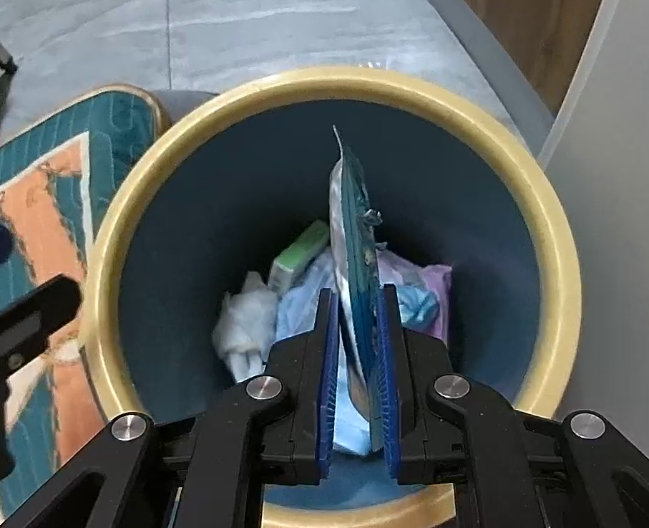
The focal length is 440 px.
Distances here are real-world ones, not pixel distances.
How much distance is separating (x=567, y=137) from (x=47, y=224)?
35.0 centimetres

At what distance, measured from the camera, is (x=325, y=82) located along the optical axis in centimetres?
24.4

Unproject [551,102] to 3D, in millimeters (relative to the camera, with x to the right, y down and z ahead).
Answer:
(228, -156, 379)

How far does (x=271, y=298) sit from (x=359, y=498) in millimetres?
190

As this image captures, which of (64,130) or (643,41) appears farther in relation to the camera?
(64,130)

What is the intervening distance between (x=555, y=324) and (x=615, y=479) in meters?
0.136

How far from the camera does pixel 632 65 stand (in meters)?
0.136

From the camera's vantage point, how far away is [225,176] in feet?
0.928

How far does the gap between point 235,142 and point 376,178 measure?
104 millimetres

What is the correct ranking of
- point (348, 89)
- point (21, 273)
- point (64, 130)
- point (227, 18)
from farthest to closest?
point (227, 18), point (64, 130), point (21, 273), point (348, 89)

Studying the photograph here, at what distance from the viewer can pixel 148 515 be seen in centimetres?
6.0

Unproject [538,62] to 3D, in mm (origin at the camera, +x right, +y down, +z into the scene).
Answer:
(213, -196, 369)

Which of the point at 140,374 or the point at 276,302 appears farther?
the point at 276,302

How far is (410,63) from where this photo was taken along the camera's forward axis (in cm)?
56.1

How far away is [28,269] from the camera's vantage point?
0.272 meters

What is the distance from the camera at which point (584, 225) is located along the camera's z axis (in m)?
0.227

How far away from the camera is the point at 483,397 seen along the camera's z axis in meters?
0.076

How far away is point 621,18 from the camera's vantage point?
129 millimetres

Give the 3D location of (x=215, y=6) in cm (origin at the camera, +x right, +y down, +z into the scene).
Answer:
(-20.7, -45.3, 67.9)

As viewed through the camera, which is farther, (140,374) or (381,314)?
(140,374)

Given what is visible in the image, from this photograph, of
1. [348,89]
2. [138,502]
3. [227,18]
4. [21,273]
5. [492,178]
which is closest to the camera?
[138,502]

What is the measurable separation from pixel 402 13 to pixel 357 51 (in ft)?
0.362

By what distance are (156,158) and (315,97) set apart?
0.103 m
